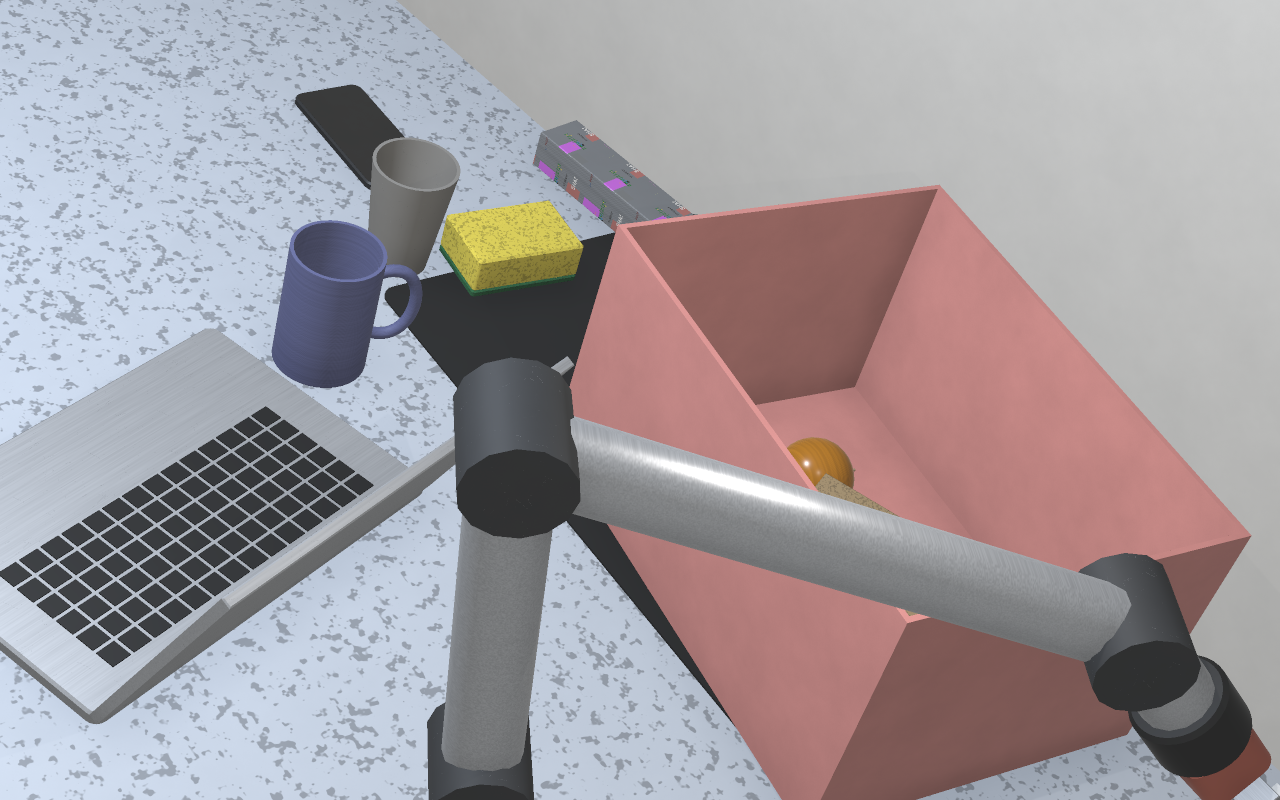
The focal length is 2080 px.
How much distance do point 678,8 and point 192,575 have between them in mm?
1084

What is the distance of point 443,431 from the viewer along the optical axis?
1643 mm

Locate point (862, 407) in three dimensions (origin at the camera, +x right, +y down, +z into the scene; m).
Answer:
(0.191, 0.006, 1.787)

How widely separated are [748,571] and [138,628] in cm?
41.8

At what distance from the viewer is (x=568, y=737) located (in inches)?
56.85

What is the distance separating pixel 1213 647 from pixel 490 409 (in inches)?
47.82

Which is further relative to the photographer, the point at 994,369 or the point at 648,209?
the point at 648,209

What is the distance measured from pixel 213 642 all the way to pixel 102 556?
10.2 cm

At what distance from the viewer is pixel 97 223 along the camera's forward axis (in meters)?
1.727

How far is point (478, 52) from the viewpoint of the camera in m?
2.593

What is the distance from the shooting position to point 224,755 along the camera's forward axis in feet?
4.468

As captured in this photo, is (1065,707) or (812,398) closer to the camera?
(1065,707)

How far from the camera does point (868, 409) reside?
178.7 centimetres

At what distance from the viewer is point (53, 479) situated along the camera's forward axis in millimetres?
1488

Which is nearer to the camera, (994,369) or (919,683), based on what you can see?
(919,683)

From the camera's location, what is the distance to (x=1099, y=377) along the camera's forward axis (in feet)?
5.043

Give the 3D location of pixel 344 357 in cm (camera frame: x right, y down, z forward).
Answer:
(-23.2, -3.3, 163.2)

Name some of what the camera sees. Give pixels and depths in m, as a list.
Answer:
- cup [410,197]: 1.703 m
- mug [331,308]: 1.592 m
